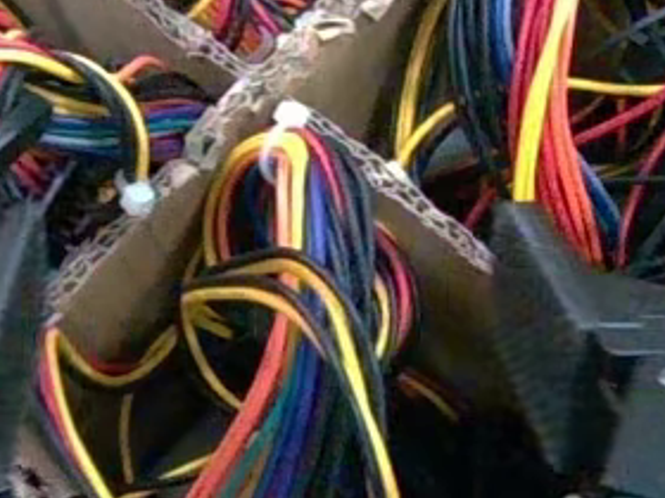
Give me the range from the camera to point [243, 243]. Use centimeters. about 20.4 centimeters
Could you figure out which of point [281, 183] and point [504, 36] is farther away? point [504, 36]
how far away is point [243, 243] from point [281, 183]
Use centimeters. about 3.9 centimeters
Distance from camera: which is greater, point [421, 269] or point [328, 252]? point [421, 269]
